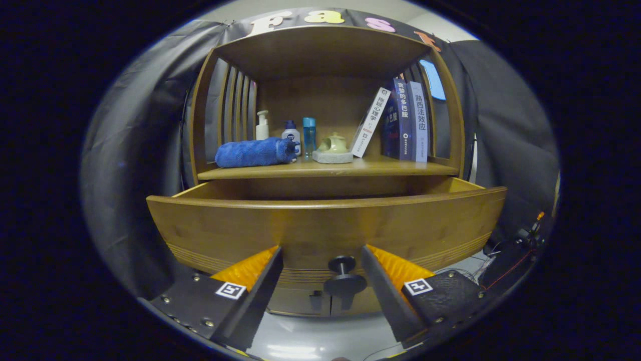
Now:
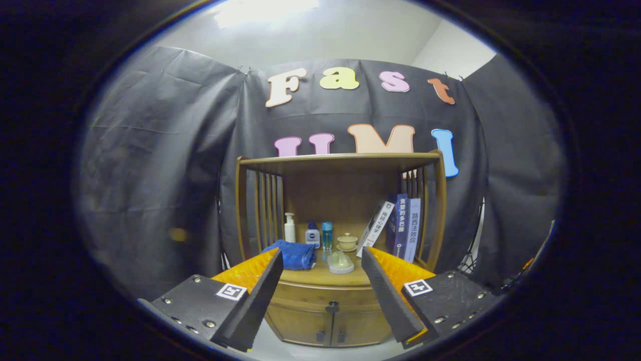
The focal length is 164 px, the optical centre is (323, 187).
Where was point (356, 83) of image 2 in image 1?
[341, 20]
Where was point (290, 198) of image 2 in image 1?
[264, 105]
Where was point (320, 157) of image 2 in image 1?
[306, 26]
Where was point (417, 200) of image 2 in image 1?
[418, 84]
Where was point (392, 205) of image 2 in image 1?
[389, 91]
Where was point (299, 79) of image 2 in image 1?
[283, 18]
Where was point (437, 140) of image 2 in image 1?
[425, 66]
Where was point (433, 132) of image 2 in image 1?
[421, 60]
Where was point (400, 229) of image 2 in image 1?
[404, 115]
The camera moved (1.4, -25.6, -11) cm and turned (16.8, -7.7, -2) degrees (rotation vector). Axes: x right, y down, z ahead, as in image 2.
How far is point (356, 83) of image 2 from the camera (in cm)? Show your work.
Match in image 1: (341, 20)
Lens distortion: too large to triangulate
Estimated depth ~ 76.9 cm
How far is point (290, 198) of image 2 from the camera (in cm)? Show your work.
Match in image 1: (264, 105)
Lens distortion: too large to triangulate
Estimated depth ~ 76.2 cm
